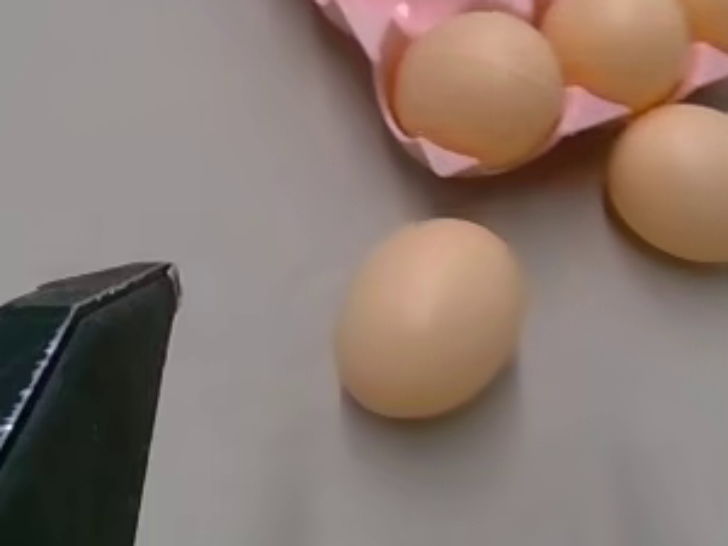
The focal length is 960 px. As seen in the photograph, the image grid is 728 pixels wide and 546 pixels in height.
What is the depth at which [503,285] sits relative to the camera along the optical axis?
0.700ft

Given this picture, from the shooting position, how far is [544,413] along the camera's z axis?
0.23m

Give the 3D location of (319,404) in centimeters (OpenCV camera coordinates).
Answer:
(-1.0, 3.1, 22.6)

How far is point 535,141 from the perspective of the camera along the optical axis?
0.24 metres

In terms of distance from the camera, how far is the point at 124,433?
0.08 m

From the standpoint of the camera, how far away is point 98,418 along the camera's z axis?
76 millimetres

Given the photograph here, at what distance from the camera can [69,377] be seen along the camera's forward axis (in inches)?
2.75

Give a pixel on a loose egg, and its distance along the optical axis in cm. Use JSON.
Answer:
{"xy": [430, 319], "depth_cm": 20.1}

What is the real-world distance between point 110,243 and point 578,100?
126 mm

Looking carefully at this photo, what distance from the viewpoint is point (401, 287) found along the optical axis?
0.673 ft

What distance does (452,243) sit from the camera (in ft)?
0.70

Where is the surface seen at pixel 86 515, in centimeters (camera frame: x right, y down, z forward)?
(-2.1, 1.8, 7.4)
